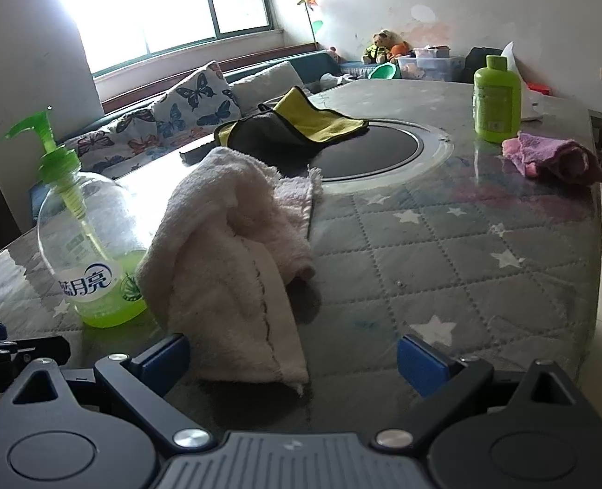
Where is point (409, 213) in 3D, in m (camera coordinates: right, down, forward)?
(0.096, -0.028, 0.295)

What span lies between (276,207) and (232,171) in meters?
0.075

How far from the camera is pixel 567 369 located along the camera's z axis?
0.138 metres

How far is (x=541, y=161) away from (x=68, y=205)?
42.6 centimetres

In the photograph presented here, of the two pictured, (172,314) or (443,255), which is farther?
(443,255)

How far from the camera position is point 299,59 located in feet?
8.189

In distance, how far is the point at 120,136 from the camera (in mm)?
1615

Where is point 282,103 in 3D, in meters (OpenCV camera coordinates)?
(-0.033, -0.259, 0.599)

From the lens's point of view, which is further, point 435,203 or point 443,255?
point 435,203

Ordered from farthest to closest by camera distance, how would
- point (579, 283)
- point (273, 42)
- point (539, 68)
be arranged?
point (273, 42), point (539, 68), point (579, 283)

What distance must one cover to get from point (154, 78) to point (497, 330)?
293.4 cm

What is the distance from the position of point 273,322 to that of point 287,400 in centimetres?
4.2

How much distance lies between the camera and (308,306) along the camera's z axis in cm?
22.1

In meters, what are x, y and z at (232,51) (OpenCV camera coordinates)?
(-0.615, -1.786, 2.802)

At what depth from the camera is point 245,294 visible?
17.2 cm

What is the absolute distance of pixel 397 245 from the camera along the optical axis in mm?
259

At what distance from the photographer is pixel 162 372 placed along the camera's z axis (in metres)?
0.103

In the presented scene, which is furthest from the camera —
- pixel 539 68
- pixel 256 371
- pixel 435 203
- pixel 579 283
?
pixel 539 68

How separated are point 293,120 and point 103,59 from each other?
2582mm

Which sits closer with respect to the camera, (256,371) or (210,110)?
(256,371)

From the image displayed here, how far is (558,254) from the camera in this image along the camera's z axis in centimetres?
21.2

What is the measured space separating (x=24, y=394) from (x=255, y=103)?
231.2cm

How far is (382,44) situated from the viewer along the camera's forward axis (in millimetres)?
2391
